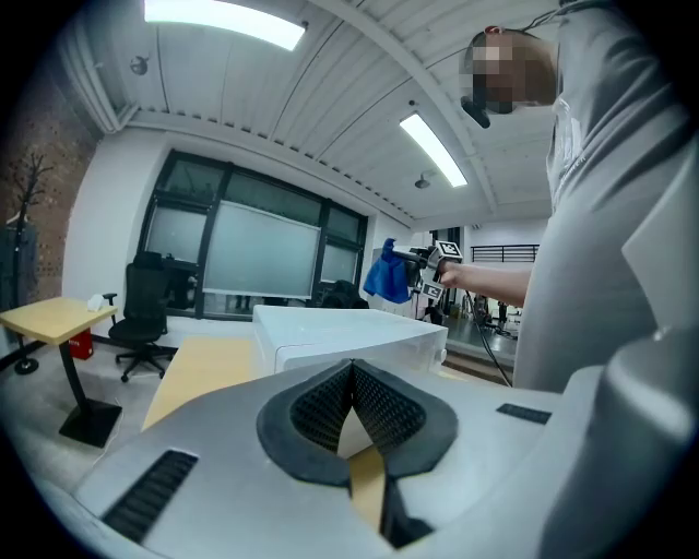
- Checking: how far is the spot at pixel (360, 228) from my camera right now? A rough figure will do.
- Around 350cm.
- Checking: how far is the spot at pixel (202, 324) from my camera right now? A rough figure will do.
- Around 171cm.
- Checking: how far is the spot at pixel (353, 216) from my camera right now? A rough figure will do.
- Around 342cm.
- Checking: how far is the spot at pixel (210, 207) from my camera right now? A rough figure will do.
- Around 175cm.
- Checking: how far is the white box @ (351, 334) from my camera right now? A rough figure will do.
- Around 28cm.
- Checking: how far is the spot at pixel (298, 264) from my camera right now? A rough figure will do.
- Around 273cm.
